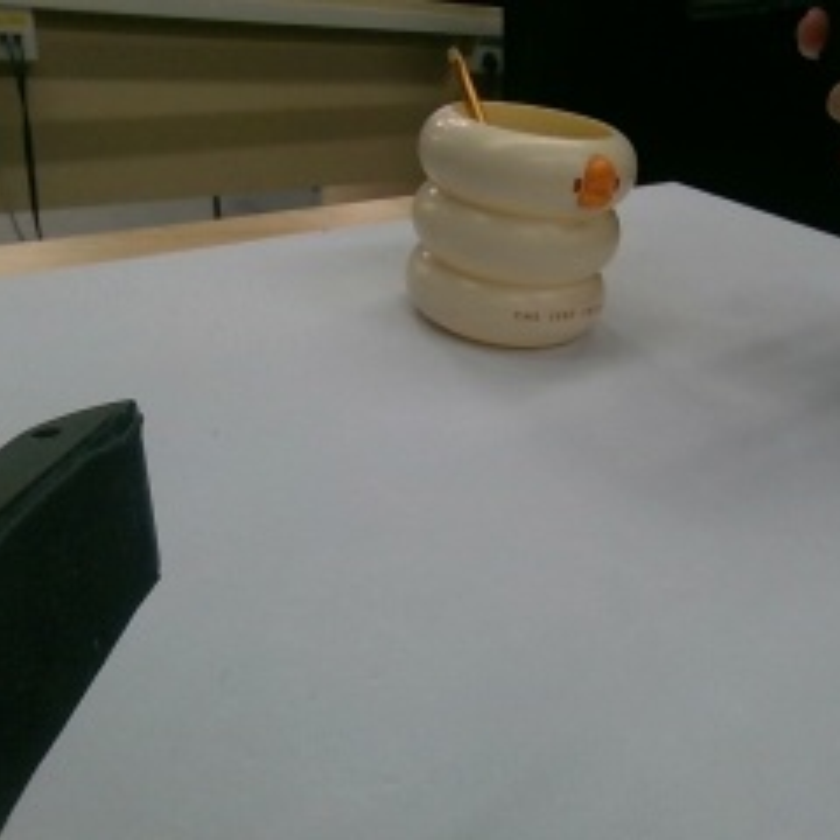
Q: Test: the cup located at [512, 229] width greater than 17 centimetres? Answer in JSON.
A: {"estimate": false}
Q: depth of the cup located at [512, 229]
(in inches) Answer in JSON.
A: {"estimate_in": 13.4}
